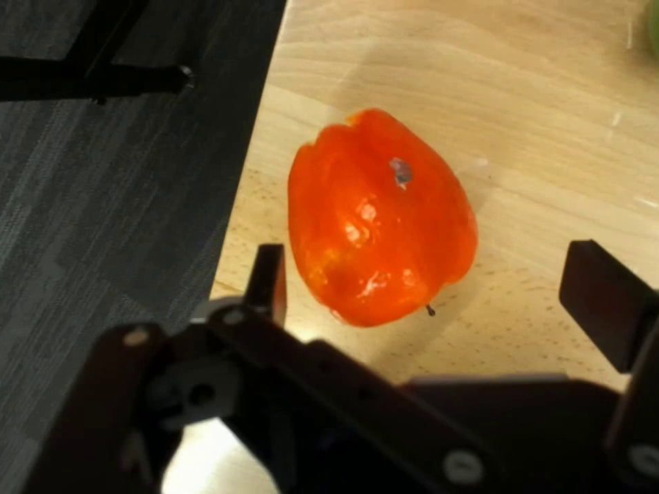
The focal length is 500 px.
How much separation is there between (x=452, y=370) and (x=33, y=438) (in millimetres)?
1415

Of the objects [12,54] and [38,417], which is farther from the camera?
[38,417]

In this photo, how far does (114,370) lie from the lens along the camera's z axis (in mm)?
94

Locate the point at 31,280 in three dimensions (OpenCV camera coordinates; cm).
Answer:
(-70.3, 7.9, 121.9)

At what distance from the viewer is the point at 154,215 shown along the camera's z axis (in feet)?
3.649

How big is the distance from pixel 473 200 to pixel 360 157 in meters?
0.097

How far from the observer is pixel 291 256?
27.1cm

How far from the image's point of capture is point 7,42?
42.49 inches

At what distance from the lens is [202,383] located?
0.103 m

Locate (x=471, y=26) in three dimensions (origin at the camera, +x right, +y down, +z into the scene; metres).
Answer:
(0.065, -0.101, 0.228)

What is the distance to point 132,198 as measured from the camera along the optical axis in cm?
111.4

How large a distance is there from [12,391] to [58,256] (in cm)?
40.5

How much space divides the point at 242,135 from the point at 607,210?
2.869 ft

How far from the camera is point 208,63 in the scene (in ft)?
3.297

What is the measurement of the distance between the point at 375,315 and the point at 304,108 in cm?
12.4

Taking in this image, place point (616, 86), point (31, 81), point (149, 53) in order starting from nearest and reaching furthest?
1. point (616, 86)
2. point (31, 81)
3. point (149, 53)

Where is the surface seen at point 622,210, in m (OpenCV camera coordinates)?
(0.137, -0.017, 0.231)

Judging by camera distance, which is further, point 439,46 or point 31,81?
point 31,81

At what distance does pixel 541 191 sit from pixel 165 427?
0.658 feet

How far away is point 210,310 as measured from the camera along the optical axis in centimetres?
11.6

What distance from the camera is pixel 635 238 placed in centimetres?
23.2

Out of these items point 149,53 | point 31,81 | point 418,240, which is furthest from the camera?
point 149,53

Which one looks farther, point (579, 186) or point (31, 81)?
point (31, 81)
